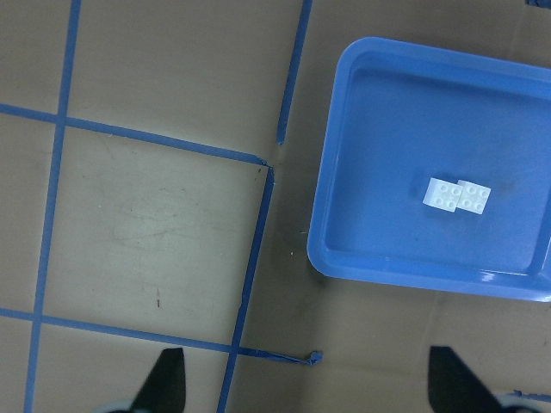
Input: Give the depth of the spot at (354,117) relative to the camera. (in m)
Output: 0.459 metres
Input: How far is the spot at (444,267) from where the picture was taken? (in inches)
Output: 19.5 inches
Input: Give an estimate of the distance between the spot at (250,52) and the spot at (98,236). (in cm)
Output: 27.4 centimetres
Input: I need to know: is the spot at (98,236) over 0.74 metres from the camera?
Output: no
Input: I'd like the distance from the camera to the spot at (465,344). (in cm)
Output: 51.9 centimetres
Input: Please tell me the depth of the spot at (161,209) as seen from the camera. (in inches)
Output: 18.3 inches
